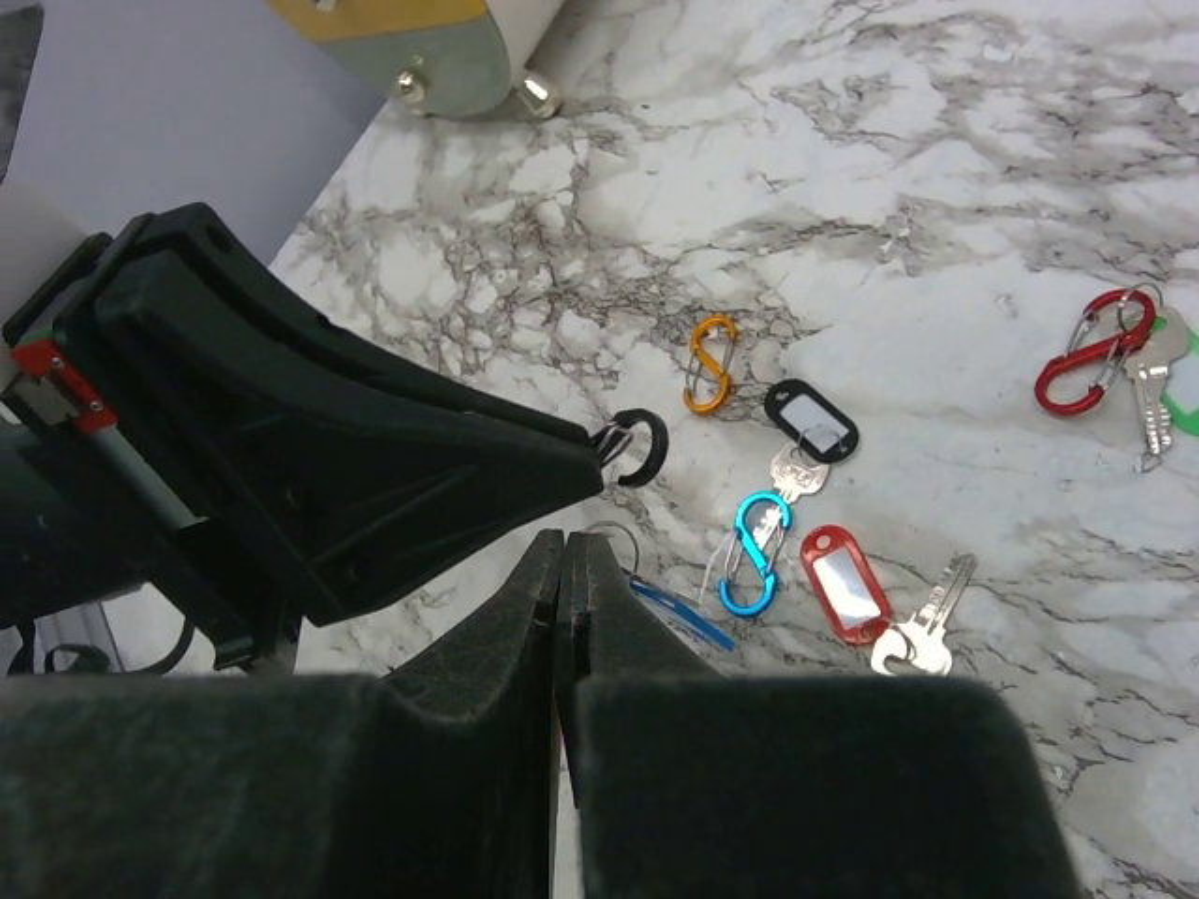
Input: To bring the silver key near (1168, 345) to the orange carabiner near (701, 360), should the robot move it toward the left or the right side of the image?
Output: left
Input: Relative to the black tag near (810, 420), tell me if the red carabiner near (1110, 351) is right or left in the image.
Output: right
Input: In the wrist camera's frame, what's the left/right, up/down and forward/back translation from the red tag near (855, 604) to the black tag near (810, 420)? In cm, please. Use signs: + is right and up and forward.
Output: [-0.6, 6.9, 3.9]
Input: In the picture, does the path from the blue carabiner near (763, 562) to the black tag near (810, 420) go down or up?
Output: up
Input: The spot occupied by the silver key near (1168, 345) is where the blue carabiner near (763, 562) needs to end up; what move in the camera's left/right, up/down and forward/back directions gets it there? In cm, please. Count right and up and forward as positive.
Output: [12.9, 8.0, -4.6]
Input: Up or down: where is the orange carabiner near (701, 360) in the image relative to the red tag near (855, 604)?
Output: up
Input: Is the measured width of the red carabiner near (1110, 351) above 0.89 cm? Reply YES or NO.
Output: YES
